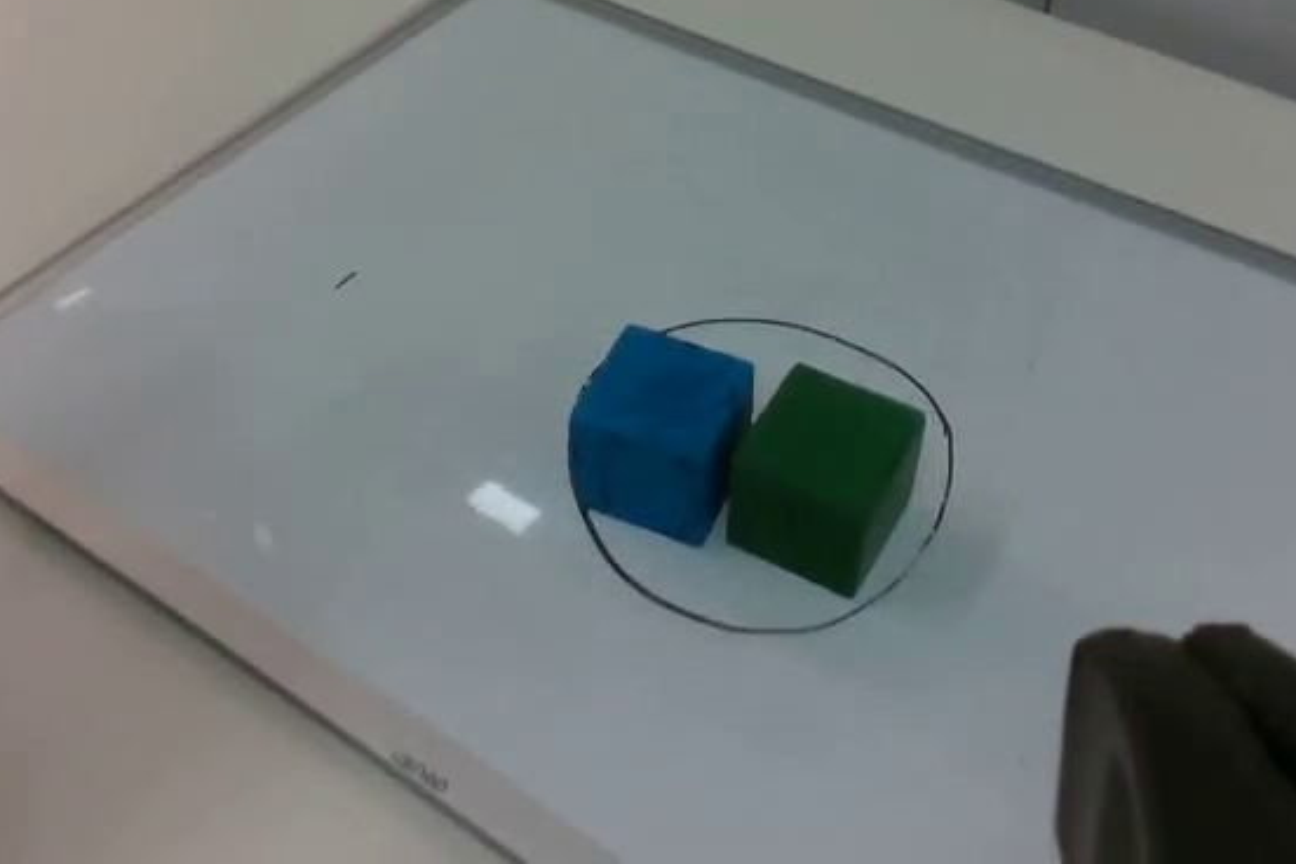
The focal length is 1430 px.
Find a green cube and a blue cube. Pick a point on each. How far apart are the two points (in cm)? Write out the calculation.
Green cube: pixel (825, 463), depth: about 46.5 cm
Blue cube: pixel (658, 423), depth: about 48.0 cm
Offset across the image: about 5.5 cm
Depth offset = 48.0 - 46.5 = 1.5 cm
Total distance = sqrt(offset across the image^2 + depth offset^2) = sqrt(5.5^2 + 1.5^2) = 5.7 cm
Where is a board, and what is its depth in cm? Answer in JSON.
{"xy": [282, 395], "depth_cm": 56.5}
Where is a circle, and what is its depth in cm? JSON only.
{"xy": [632, 552], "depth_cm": 50.6}
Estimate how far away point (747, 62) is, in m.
0.721
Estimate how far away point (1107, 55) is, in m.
0.725
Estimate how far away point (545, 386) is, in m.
0.565
